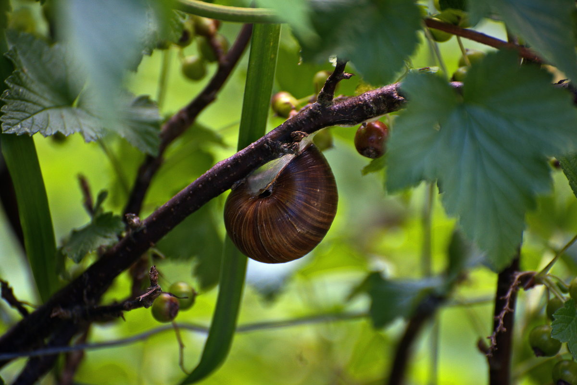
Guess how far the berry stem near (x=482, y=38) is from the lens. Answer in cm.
21.4 centimetres
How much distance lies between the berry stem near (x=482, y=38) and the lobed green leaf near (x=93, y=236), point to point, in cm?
14.1 centimetres
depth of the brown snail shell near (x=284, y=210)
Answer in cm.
21.2 centimetres
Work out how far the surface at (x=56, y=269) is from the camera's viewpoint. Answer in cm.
25.1 centimetres
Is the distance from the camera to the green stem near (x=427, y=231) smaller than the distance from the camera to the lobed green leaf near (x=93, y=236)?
No
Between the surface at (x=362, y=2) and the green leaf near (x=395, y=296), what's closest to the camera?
The surface at (x=362, y=2)
